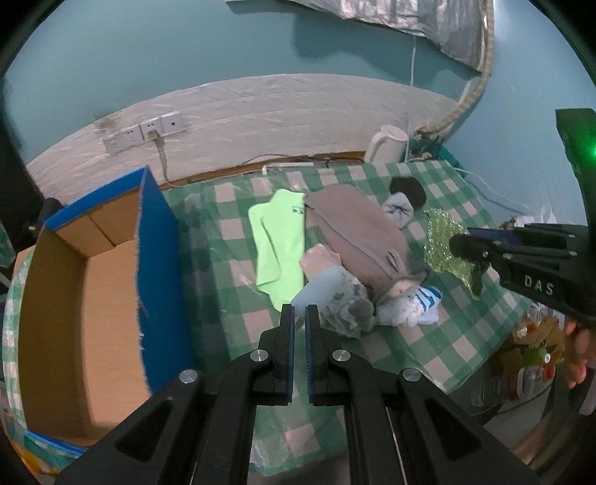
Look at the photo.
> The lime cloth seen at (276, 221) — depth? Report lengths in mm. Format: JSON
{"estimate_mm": 329}
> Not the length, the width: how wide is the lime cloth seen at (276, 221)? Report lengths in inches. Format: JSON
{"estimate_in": 2.5}
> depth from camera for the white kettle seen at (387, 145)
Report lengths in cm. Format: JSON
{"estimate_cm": 77.1}
